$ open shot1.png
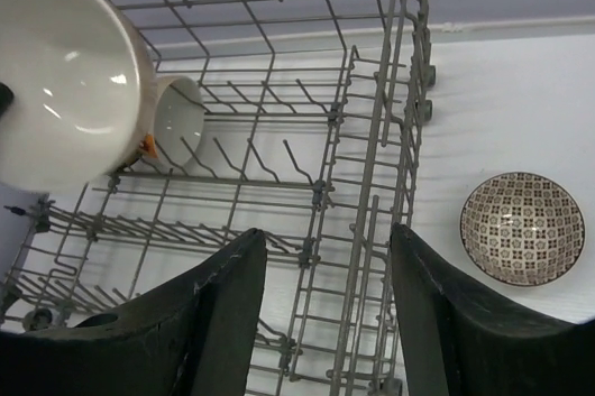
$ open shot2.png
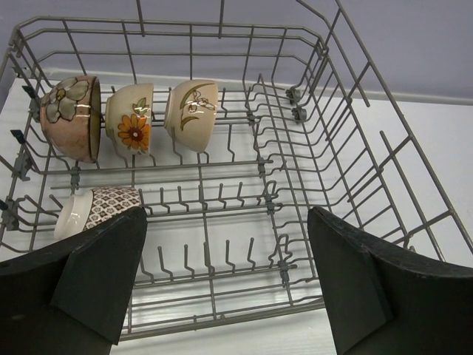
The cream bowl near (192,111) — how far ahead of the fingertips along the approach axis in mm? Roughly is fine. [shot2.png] 254 millimetres
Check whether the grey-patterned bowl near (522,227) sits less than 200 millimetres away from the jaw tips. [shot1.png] no
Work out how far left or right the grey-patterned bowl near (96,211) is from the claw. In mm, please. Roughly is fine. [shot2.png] left 147 millimetres
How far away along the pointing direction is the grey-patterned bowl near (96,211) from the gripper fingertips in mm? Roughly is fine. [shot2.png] 89 millimetres
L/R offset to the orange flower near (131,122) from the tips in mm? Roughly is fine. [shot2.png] left 141 millimetres
